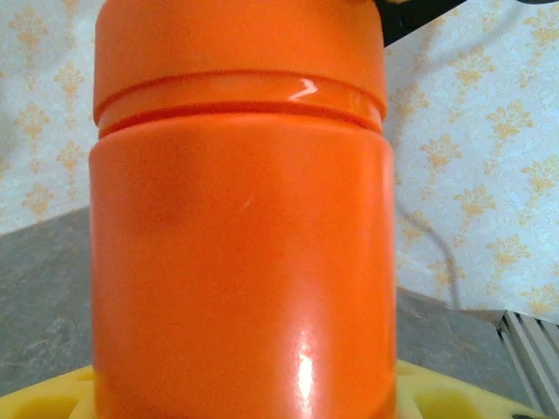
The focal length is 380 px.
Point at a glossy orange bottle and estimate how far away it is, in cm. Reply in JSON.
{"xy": [242, 270], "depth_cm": 4.8}
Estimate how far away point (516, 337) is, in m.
0.540
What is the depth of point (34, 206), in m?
0.606
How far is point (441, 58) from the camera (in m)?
0.540
